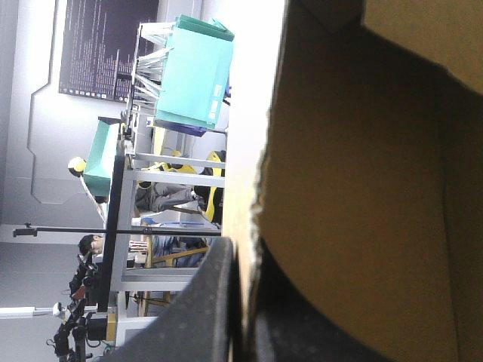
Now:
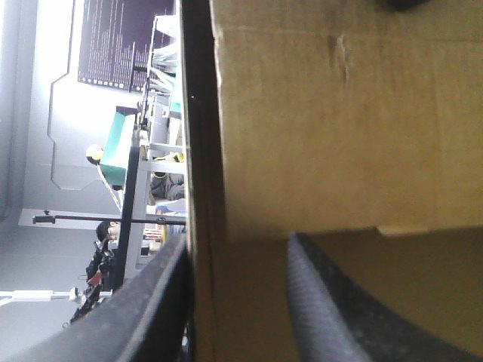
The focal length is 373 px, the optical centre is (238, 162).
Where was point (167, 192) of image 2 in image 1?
[152, 204]
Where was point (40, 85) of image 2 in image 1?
[19, 97]
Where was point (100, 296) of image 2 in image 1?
[85, 310]
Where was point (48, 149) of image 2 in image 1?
[28, 162]
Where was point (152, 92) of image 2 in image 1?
[137, 100]
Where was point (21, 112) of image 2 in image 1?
[0, 125]
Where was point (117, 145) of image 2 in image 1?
[101, 156]
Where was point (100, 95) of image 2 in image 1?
[82, 106]
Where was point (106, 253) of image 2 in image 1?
[90, 267]
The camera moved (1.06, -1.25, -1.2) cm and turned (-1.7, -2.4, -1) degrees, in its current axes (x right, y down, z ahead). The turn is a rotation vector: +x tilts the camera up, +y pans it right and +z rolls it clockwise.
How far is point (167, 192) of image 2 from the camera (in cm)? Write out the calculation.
Match in image 1: (152, 204)
Lens distortion: small
Corrected for the turn = (152, 204) rotated by (1.7, 2.4, 1) degrees = (168, 191)
Disparity in x = 168 - 167 = 1 px, too small to triangulate
Depth by eye ~ 210.3 cm
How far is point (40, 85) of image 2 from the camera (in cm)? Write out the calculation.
Match in image 1: (19, 97)
Lens distortion: small
Corrected for the turn = (19, 97) rotated by (1.7, 2.4, 1) degrees = (40, 84)
Disparity in y = 84 - 85 = -1 px, too small to triangulate
Depth by eye ~ 248.8 cm
